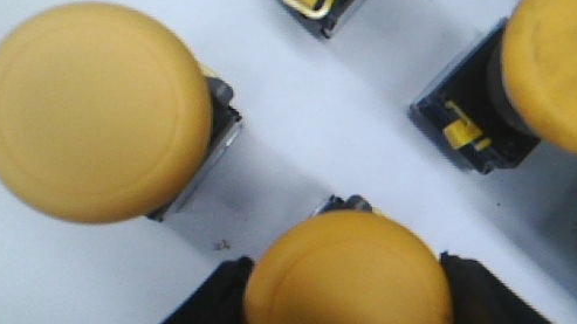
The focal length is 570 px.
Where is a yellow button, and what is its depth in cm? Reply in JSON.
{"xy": [95, 108], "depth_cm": 9.7}
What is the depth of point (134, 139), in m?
0.10
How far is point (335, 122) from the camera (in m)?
0.18
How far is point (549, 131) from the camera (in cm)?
11.0
